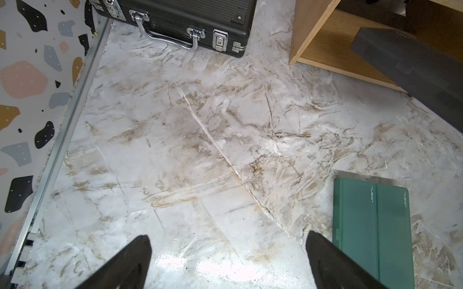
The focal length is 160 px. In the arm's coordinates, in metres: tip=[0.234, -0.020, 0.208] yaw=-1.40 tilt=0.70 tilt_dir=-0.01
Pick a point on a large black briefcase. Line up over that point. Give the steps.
Large black briefcase: at (211, 24)
Where the gripper would land: (212, 206)
Offset right in the picture ≈ -0.011 m
Offset up in the picture ≈ 0.287 m
Picture right, in the arm's axes = (cos(yaw), sin(yaw)) = (cos(-1.40), sin(-1.40)) = (0.170, -0.985)
Picture up, in the arm's axes = (-sin(yaw), cos(yaw)) = (0.985, 0.170)
Move = offset right × picture right + offset up × picture up = -0.011 × (0.170, -0.985) + 0.287 × (0.985, 0.170) = (0.281, 0.060) m
Goal = tip + move = (0.234, -0.020) + (0.281, 0.060) = (0.515, 0.040) m
Distance to move = √(0.281² + 0.060²) = 0.287 m
Lined up before moving (within 0.02 m)? 0.287 ≥ 0.02, so no
